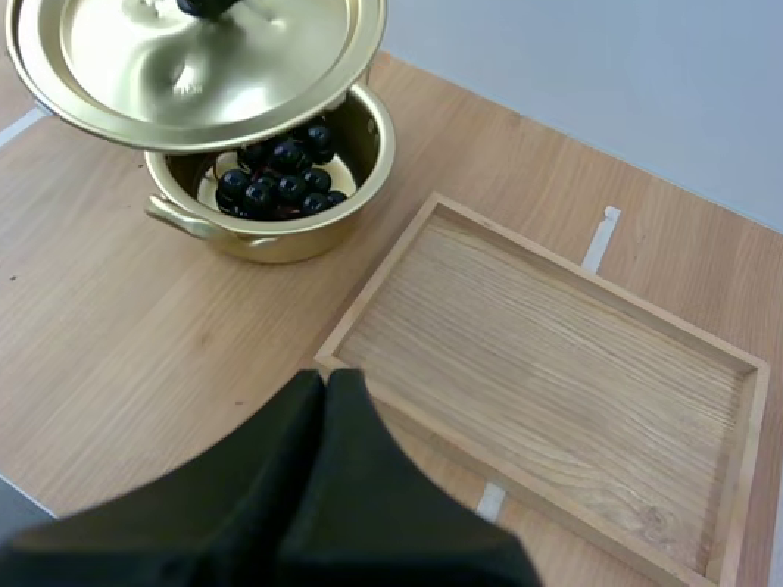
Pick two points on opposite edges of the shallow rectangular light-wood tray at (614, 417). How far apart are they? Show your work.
Physical span ≈ 25.8 cm
Edge pixels: (373, 276), (749, 494)
Span in pixels = sqrt((749 - 373)^2 + (494 - 276)^2) = 435 px
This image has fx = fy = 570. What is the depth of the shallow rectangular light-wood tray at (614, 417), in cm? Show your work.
Depth = focal length * physical span / span in pixels = 570 * 25.8 / 435 = 33.8 cm
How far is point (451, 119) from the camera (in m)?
0.508
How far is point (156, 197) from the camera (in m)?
0.316
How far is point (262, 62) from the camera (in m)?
0.258
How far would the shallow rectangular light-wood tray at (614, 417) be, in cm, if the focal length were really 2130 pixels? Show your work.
Depth = focal length * physical span / span in pixels = 2130 * 25.8 / 435 = 126.3 cm
